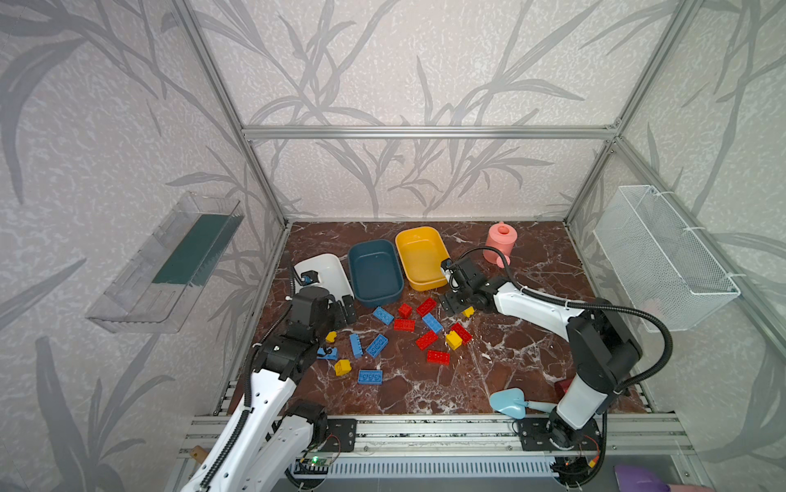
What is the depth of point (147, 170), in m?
0.647
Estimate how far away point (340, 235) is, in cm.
118.8
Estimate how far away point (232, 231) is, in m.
0.762
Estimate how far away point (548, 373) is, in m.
0.842
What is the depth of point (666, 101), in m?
0.806
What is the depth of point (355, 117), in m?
0.945
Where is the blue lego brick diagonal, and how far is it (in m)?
(377, 345), 0.881 m
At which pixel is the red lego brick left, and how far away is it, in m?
(406, 324), 0.925 m
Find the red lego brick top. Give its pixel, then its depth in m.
(425, 306), 0.967 m
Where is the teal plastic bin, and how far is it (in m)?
(374, 266), 1.112 m
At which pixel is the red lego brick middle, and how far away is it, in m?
(426, 340), 0.891 m
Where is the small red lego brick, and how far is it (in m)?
(405, 309), 0.938 m
